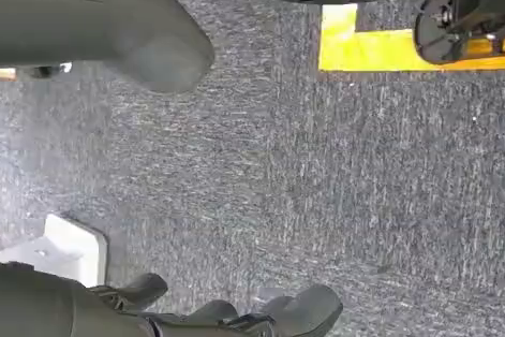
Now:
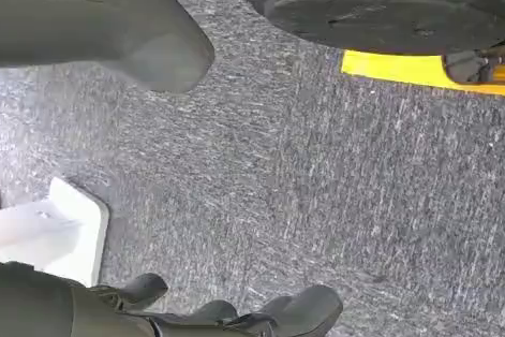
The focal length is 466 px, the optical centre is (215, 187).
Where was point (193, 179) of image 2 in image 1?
[187, 196]
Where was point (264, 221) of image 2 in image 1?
[261, 228]
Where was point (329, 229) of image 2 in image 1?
[327, 226]
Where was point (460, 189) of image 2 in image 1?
[451, 167]
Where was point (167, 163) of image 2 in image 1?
[159, 184]
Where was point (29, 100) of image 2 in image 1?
[16, 142]
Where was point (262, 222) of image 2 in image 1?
[259, 229]
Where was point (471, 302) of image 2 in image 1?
[478, 278]
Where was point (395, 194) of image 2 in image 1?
[387, 182]
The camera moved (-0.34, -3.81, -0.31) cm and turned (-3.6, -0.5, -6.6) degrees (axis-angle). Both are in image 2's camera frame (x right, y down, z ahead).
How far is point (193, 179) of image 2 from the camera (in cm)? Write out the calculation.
Same point in image 1: (187, 196)
Lens distortion: small
Without the rotation = (187, 196) rotated by (3.6, 0.5, 6.6) degrees = (192, 164)
Parallax in y = 164 - 179 = -15 px
Pixels from centre = 164 - 187 = -23 px
Depth = (focal length * move down - pixels from centre * move ahead) / parallax = (466 * (-3.81) - (-23) * (-0.31)) / (-15) = (-1775.46 - 7.13) / (-15) = -1782.59 / (-15) = 118.8 cm
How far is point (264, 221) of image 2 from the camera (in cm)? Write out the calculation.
Same point in image 1: (261, 228)
Lens distortion: small
Without the rotation = (261, 228) rotated by (3.6, 0.5, 6.6) degrees = (262, 204)
Parallax in y = 204 - 221 = -17 px
Pixels from centre = 204 - 187 = 17 px
Depth = (focal length * move down - pixels from centre * move ahead) / parallax = (466 * (-3.81) - 17 * (-0.31)) / (-17) = (-1775.46 - (-5.27)) / (-17) = -1770.19 / (-17) = 104.1 cm
